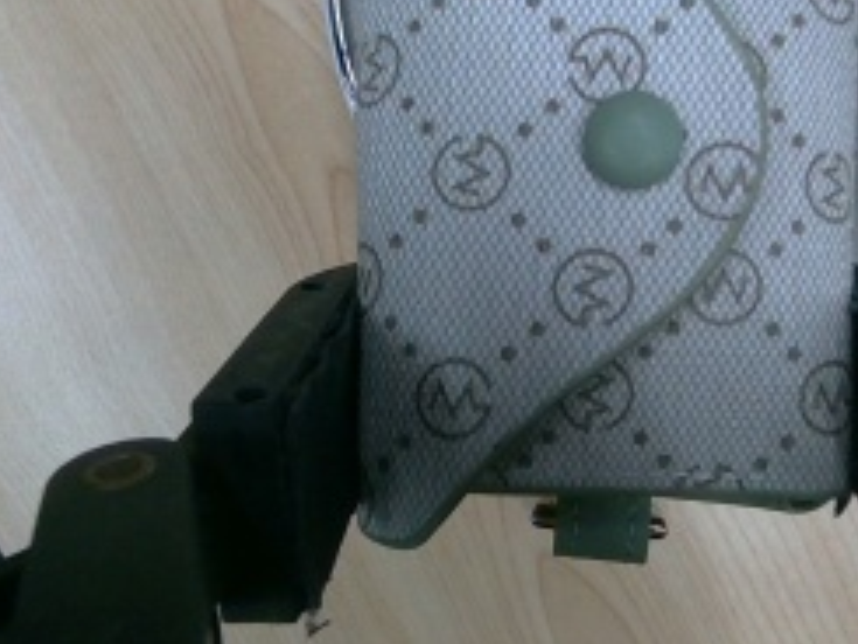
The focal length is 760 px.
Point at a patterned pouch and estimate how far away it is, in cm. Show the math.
Pixel: (604, 176)
Edges: (362, 196), (852, 196)
Apparent size = 852 − 362 = 490 px
True size ≈ 5.1 cm
Distance from the camera = focal length × true size / apparent size = 760 × 5.1 / 490 = 7.9 cm
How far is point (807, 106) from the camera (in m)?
0.08
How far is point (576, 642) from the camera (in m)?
0.23
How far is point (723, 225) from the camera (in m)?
0.07
